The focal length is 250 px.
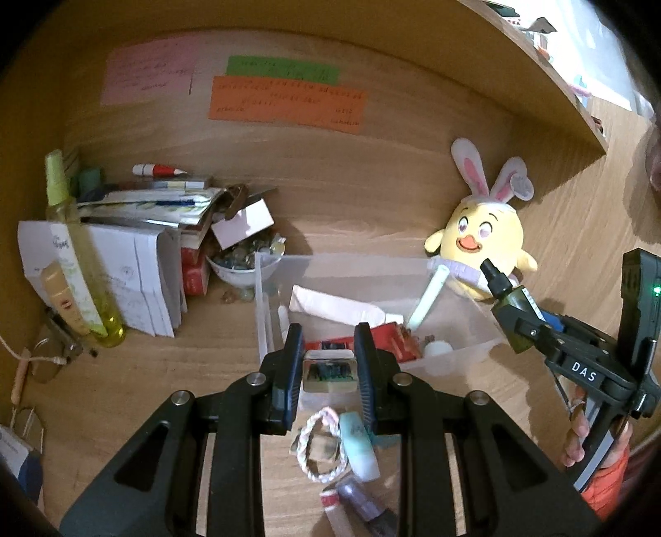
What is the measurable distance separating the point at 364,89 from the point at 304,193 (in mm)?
178

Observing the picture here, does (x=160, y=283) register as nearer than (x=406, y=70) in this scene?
Yes

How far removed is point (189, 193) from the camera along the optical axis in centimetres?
22.9

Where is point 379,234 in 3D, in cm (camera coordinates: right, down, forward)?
(8.5, -5.8, 43.8)

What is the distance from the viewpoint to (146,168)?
0.841ft

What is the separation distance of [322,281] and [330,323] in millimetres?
54

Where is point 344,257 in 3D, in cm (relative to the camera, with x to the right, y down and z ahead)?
(1.7, -1.2, 30.6)

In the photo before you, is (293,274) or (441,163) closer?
(293,274)

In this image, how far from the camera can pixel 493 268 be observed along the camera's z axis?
0.199 m

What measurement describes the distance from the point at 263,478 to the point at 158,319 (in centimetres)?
19.0

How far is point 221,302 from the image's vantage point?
305mm

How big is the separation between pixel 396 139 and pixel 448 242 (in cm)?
19.4

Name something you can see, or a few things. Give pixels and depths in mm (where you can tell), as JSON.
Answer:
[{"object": "tall yellow-green spray bottle", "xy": [79, 256]}, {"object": "small shiny metal case", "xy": [329, 370], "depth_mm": 112}, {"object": "braided bracelet", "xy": [318, 446]}, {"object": "clear plastic bin", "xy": [475, 314]}, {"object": "pump bottle", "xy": [506, 293], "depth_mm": 181}]

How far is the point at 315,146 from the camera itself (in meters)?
0.323

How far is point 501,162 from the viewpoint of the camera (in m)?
0.397

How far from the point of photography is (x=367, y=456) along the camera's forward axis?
0.172 m

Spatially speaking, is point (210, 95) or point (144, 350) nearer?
point (144, 350)

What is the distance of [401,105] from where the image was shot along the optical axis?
1.019 feet
